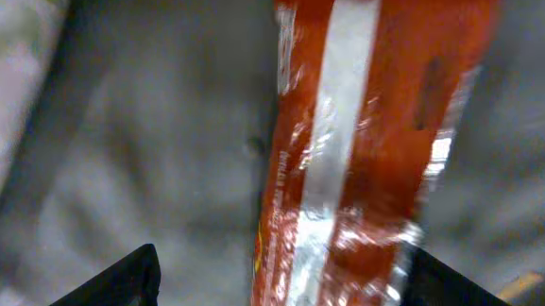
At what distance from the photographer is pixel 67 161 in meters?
0.101

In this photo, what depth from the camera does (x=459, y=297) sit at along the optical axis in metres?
0.062

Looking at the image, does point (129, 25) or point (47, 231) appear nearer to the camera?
point (129, 25)

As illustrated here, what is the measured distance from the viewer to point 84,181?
0.102 meters

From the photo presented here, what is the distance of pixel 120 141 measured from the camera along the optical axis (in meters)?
0.098

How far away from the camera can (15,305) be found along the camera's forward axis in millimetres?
118

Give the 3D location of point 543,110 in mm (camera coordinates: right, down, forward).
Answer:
(79, -12, 87)

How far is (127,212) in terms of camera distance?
0.104 meters

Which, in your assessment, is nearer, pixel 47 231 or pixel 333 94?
pixel 333 94

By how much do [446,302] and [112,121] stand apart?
102mm

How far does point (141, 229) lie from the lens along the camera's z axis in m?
0.105

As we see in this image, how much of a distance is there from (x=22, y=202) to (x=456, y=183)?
14.4cm

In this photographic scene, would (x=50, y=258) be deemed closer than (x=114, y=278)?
No

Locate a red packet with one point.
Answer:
[372, 142]

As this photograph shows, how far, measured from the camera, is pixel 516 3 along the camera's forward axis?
3.12 inches

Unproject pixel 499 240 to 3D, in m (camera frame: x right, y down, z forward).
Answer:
(0.075, 0.029, 0.099)

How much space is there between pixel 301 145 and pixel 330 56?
0.085ft
